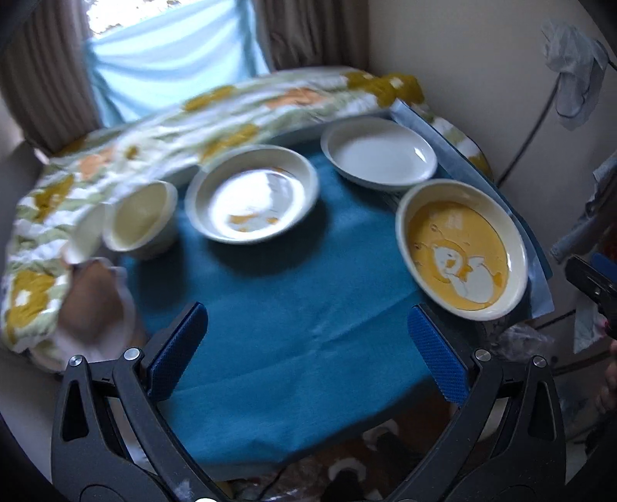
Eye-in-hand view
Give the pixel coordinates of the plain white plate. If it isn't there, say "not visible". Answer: (x=380, y=152)
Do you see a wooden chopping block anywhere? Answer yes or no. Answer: no
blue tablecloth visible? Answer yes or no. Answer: yes
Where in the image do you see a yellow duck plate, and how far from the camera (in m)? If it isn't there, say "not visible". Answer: (x=461, y=249), 0.263 m
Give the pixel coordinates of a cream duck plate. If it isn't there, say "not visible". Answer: (x=252, y=193)
